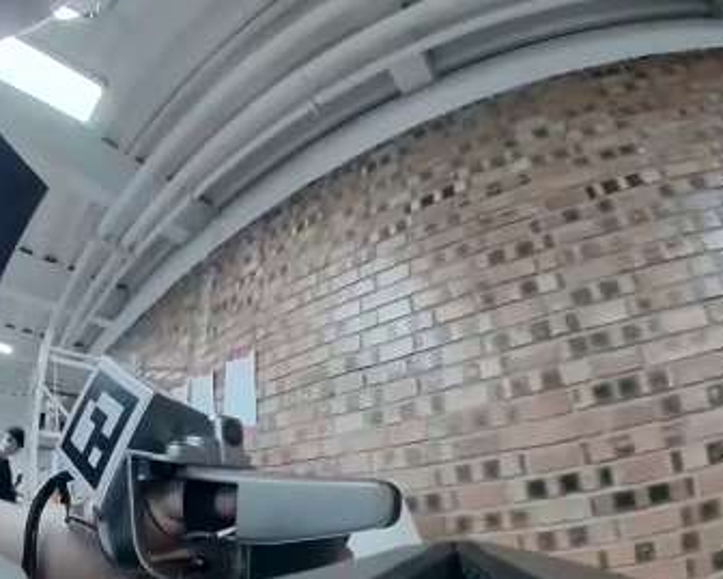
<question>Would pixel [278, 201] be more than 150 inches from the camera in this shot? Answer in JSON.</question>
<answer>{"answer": false}</answer>
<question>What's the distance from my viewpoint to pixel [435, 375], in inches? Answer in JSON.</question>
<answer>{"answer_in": 31.2}</answer>
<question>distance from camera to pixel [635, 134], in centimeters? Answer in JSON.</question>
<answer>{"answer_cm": 74.0}</answer>
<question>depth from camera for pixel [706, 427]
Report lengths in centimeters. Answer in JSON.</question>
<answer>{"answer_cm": 36.6}</answer>
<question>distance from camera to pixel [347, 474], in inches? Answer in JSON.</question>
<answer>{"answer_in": 32.7}</answer>
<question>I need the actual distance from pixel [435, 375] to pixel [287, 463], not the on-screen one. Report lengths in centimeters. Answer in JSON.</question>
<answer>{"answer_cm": 58.9}</answer>
